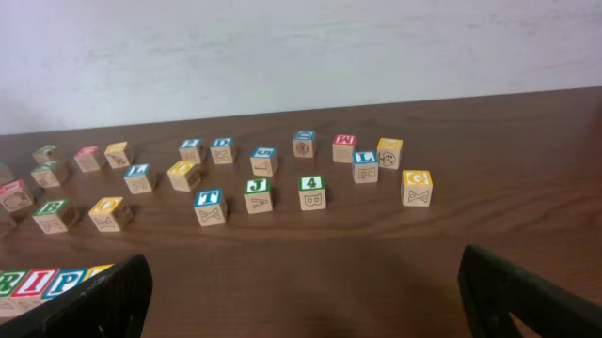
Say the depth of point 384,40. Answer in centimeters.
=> roughly 54.1 cm
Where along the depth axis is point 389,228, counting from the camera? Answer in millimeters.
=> roughly 327 mm
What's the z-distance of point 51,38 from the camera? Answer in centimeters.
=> roughly 55.7 cm
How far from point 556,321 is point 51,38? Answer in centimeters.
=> roughly 75.8 cm
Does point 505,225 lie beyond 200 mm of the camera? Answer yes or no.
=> yes
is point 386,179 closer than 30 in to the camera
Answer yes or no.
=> yes
